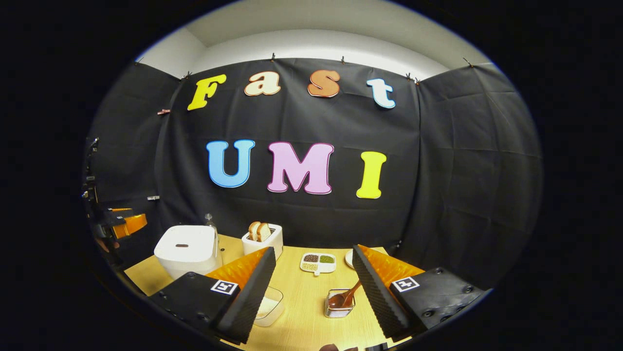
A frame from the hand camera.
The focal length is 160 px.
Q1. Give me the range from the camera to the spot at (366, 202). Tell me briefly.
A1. Along the camera's viewing axis, the spot at (366, 202) is 86.5 cm out.

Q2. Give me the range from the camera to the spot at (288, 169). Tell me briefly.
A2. Along the camera's viewing axis, the spot at (288, 169) is 83.6 cm out.

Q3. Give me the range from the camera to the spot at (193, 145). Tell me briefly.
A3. Along the camera's viewing axis, the spot at (193, 145) is 79.6 cm out.

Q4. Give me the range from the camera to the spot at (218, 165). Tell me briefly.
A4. Along the camera's viewing axis, the spot at (218, 165) is 82.8 cm out.

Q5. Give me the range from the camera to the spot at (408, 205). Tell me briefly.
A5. Along the camera's viewing axis, the spot at (408, 205) is 88.6 cm out.

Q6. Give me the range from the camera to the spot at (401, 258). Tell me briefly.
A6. Along the camera's viewing axis, the spot at (401, 258) is 85.3 cm out.

